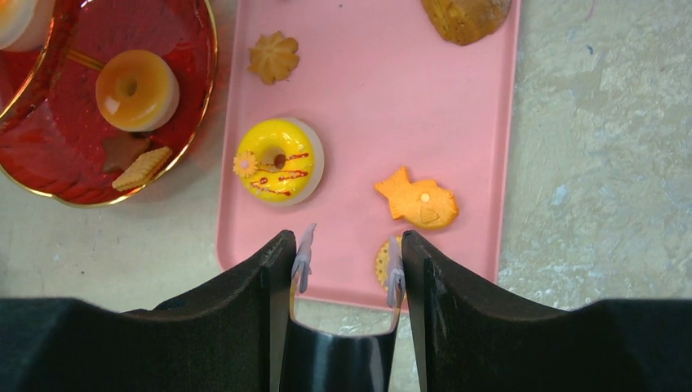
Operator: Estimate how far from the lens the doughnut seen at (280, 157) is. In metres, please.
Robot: ~0.272 metres
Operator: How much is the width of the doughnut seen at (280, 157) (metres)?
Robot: ~0.065 metres
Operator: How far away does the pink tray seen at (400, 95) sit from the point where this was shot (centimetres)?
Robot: ~27.6 centimetres
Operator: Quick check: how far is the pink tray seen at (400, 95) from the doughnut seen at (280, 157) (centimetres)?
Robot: ~10.4 centimetres
